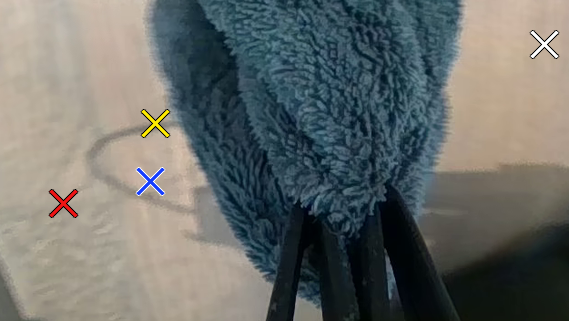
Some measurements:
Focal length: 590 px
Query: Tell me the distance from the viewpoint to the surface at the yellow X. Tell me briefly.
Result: 47.7 cm or so.
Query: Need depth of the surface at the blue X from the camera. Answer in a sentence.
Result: I'd say 50.7 cm.
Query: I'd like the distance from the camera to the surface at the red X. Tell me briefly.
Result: About 51.5 cm.
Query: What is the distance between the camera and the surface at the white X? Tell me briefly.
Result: Somewhere near 45.5 cm.
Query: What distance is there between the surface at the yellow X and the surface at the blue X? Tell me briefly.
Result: Approximately 5.7 cm.
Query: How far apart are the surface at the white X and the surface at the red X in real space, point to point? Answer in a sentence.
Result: It comes to 41.1 cm.
